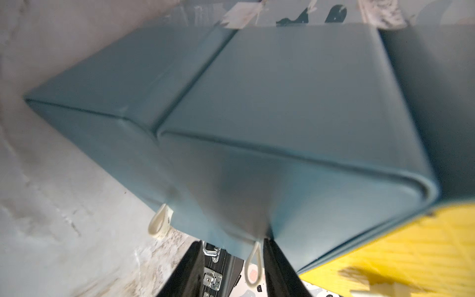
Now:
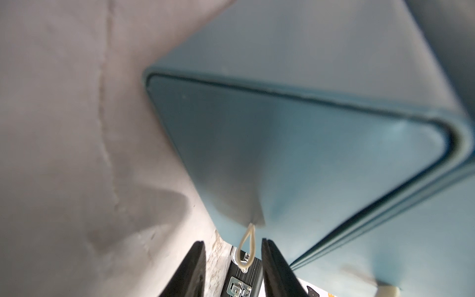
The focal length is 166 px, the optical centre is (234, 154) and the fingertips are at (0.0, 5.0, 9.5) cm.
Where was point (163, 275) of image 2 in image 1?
[95, 246]
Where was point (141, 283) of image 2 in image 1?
[67, 247]
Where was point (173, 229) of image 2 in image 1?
[100, 209]
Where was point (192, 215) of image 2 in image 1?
[123, 200]
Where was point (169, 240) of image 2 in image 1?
[98, 218]
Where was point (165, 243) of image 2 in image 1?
[93, 220]
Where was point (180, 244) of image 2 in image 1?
[113, 223]
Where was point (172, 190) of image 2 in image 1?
[91, 177]
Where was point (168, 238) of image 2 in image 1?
[96, 216]
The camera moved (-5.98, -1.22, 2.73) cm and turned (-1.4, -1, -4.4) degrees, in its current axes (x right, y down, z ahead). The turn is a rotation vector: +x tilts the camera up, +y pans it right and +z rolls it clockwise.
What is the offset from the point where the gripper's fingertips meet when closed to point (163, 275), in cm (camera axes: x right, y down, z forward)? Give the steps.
Same point in image 1: (95, 246)
Lens distortion: small
With the camera's turn undone = (95, 246) rotated by (1.4, 1, 4.4) degrees = (95, 229)
Disparity in x = 95 − 163 = -68 px
Pixels from centre = 95 − 234 = -139 px
Depth = (focal length × move right − pixels from centre × move ahead) / disparity = (166 × (-5.98) − (-139) × 2.73) / (-68) = (-992.68 − (-379.47)) / (-68) = -613.21 / (-68) = 9.0 cm
Right of the camera ≈ -3.8 cm
Down from the camera ≈ 6.1 cm
From the fingertips = (right, down, depth) − fingertips = (-3.8, 6.1, 9.0) − (0.0, 5.0, 9.5) = (-3.8, 1.1, -0.5) cm
Between the fingers? maybe
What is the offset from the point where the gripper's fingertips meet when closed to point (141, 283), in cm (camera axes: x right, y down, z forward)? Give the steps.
Same point in image 1: (67, 247)
Lens distortion: small
With the camera's turn undone = (67, 247) rotated by (1.4, 1, 4.4) degrees = (68, 228)
Disparity in x = 68 − 141 = -73 px
Pixels from centre = 68 − 234 = -166 px
Depth = (focal length × move right − pixels from centre × move ahead) / disparity = (166 × (-5.98) − (-166) × 2.73) / (-73) = (-992.68 − (-453.18)) / (-73) = -539.5 / (-73) = 7.4 cm
Right of the camera ≈ -4.1 cm
Down from the camera ≈ 5.4 cm
From the fingertips = (right, down, depth) − fingertips = (-4.1, 5.4, 7.4) − (0.0, 5.0, 9.5) = (-4.1, 0.4, -2.1) cm
Between the fingers? maybe
